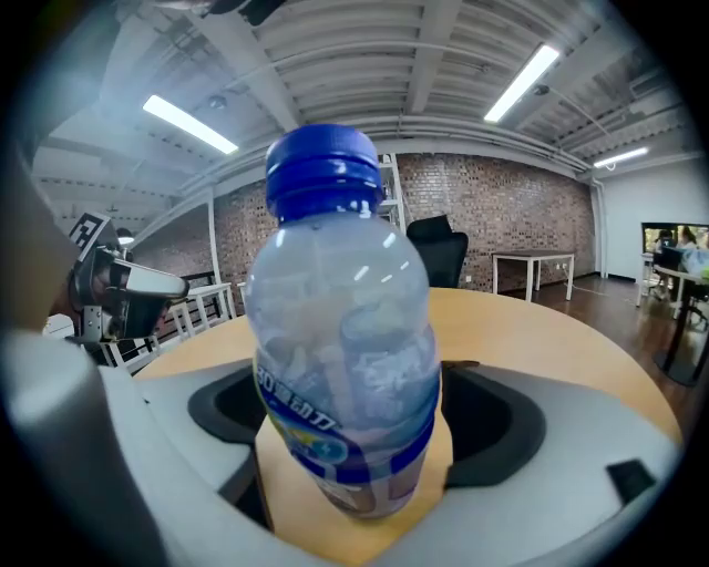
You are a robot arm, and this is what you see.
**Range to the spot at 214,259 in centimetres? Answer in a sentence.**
The camera is 251cm from the spot at 214,259.

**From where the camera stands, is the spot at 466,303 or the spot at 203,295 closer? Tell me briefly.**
The spot at 466,303, by the look of it.

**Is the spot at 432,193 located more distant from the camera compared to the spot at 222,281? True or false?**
False

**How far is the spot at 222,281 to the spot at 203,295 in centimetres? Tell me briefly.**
Just about 138cm.

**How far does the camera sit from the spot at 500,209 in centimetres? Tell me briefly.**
202cm, roughly.

